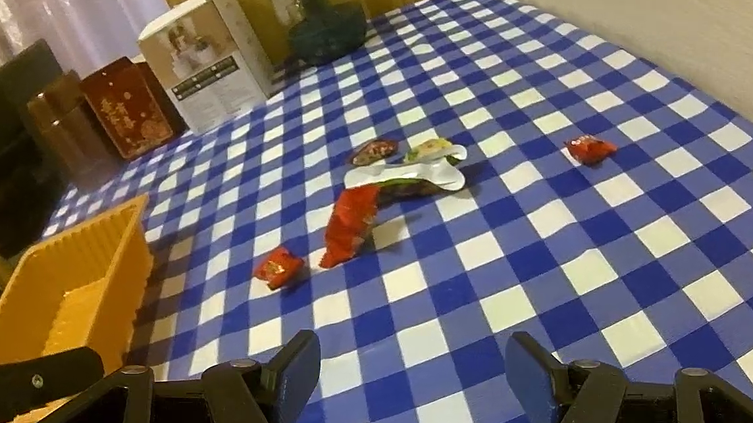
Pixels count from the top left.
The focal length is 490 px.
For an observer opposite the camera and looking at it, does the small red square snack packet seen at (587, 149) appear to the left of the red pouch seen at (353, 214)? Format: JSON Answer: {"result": "yes"}
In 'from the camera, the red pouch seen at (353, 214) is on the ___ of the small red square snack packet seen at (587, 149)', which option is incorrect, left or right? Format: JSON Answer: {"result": "right"}
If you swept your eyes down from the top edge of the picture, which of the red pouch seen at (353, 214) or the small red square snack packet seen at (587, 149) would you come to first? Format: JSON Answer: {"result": "the small red square snack packet"}
